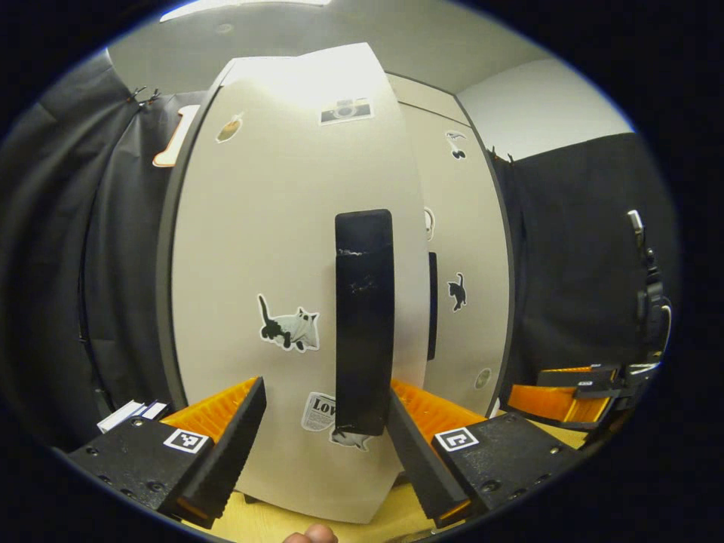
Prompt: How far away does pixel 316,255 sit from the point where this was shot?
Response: Around 15cm.

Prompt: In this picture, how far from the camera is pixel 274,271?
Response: Around 15cm.

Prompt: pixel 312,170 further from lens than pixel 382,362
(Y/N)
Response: Y.

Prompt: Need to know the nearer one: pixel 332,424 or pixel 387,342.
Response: Pixel 387,342.

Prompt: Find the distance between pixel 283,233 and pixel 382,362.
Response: Around 11cm.

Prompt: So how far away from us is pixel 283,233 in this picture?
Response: Around 15cm.

